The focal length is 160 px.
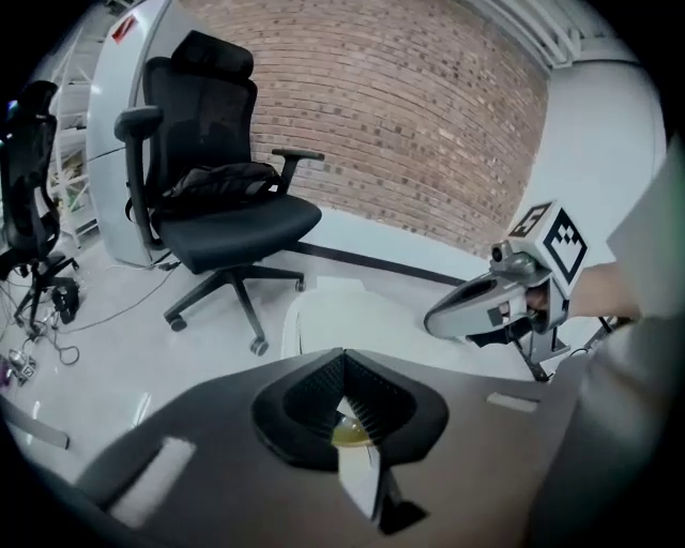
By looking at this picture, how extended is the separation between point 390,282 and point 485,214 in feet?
3.330

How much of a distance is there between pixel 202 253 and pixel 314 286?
0.694 meters

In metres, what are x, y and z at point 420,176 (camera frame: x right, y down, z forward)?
(0.522, -0.631, 0.921)

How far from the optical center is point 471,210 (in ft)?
3.399

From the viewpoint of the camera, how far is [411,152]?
840mm

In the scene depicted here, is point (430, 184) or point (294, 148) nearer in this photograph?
point (294, 148)

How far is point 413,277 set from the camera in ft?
4.253

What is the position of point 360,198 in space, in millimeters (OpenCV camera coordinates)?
(125, -481, 1014)

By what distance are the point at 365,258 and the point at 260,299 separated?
0.782 m

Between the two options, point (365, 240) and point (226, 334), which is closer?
point (226, 334)

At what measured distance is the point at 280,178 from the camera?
2.032ft

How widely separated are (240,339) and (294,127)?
114.6cm

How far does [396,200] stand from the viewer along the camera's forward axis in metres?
1.021

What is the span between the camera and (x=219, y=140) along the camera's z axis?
0.442 meters

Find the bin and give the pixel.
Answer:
(344, 316)

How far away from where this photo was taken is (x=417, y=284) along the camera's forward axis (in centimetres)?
123.4

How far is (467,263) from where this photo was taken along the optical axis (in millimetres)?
1299
